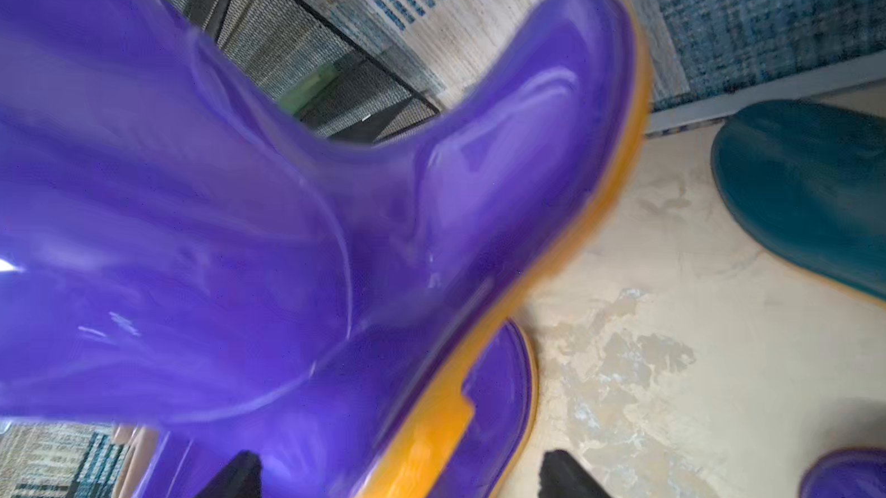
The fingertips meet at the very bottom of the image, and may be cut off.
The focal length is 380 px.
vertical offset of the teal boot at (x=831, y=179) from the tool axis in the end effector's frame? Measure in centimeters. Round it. Up 3 cm.
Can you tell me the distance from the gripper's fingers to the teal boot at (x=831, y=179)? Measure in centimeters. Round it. About 27 cm.
